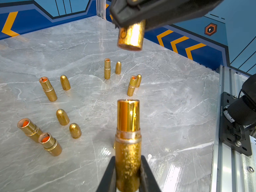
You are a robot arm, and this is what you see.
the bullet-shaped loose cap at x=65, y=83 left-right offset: 6.2 in left.
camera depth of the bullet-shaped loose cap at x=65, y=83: 11.2 in.
